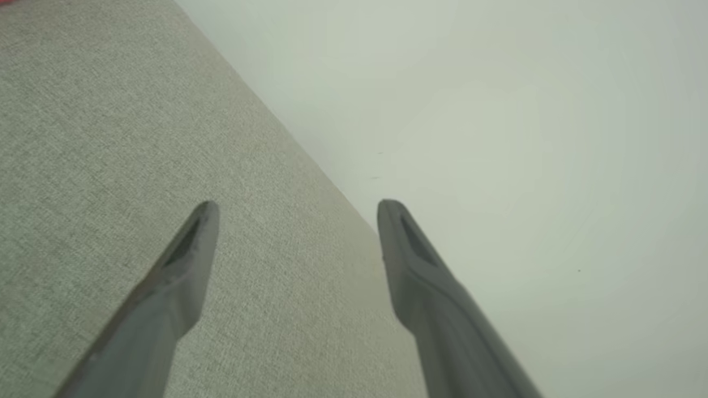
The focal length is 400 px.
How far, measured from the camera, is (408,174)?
0.681 metres

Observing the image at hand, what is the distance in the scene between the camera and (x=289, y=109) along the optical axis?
0.614 meters

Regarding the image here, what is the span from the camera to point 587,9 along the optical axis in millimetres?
557

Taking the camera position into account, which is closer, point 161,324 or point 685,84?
point 161,324

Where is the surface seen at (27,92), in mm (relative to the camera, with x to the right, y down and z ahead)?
(-167, -56, 176)

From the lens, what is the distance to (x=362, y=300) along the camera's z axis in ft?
1.224

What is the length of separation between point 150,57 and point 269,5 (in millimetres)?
304

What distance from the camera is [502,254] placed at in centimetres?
77.5

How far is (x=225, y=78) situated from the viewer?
379 millimetres

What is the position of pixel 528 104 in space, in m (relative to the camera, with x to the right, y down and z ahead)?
(0.257, -0.141, 0.624)

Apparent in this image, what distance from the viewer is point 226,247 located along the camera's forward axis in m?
0.245

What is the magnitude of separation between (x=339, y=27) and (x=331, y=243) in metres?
0.336

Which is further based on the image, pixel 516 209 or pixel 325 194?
pixel 516 209

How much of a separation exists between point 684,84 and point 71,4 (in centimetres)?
75.6

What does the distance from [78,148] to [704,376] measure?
1280 millimetres

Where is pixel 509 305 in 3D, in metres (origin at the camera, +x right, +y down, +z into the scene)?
(0.314, 0.219, 0.846)

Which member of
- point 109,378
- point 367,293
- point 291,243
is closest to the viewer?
point 109,378

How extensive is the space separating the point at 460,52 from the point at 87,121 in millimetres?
511

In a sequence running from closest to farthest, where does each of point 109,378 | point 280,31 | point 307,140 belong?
point 109,378, point 280,31, point 307,140

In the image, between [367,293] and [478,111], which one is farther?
[478,111]

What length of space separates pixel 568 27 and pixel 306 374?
0.567 metres

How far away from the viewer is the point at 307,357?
26.3 cm

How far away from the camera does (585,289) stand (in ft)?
2.686
